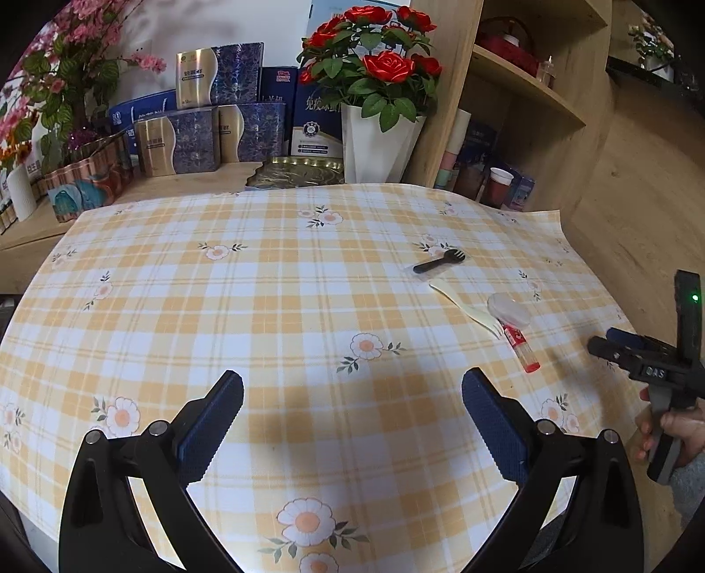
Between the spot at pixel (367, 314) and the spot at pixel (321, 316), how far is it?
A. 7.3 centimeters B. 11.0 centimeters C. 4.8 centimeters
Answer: C.
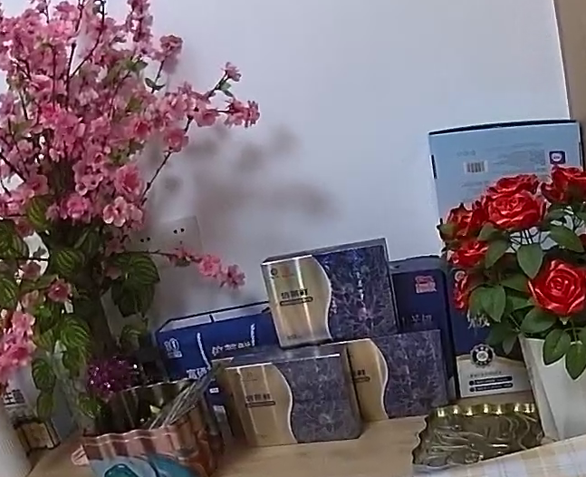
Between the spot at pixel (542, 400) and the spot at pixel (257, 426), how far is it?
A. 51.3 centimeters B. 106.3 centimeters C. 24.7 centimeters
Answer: A.
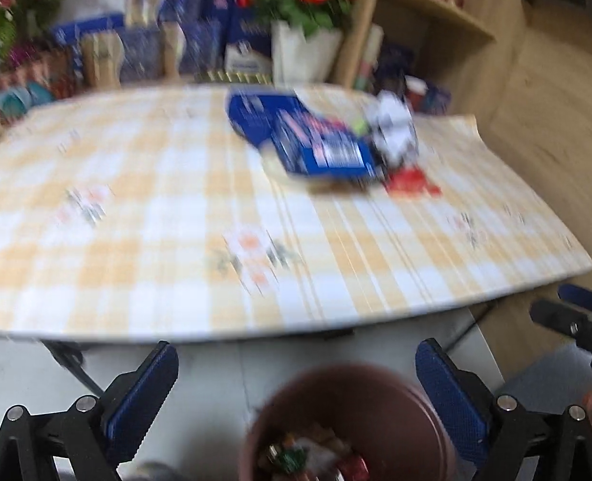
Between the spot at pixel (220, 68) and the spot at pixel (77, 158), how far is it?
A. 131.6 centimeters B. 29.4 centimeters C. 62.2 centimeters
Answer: C.
